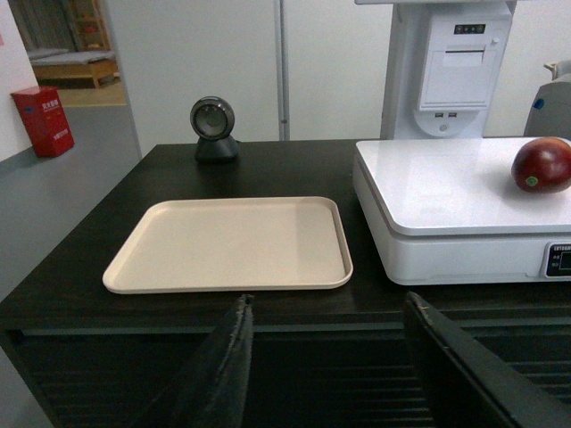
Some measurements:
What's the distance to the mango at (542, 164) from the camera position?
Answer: Approximately 39.0 cm.
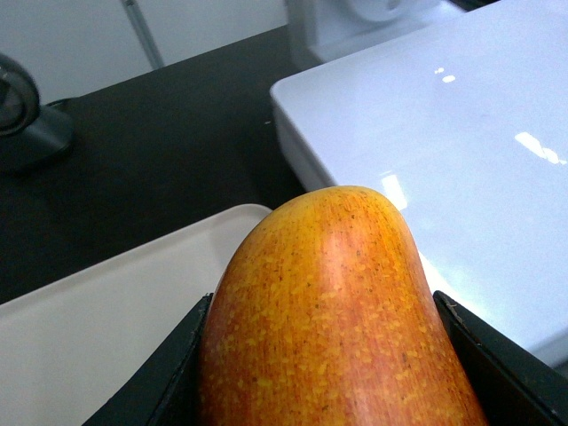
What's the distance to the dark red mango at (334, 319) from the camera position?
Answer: Approximately 6.6 cm.
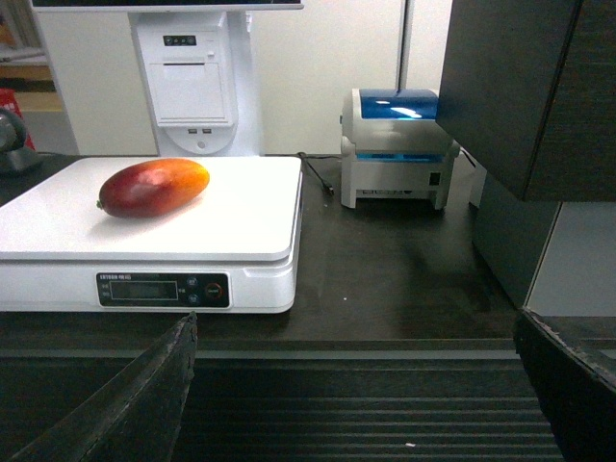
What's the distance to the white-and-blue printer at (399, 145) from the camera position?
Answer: Approximately 58.8 cm.
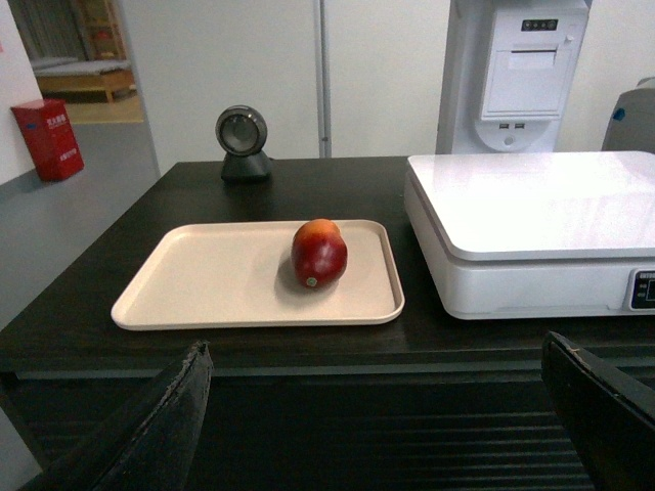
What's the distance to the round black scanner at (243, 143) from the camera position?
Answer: Approximately 74.8 cm.
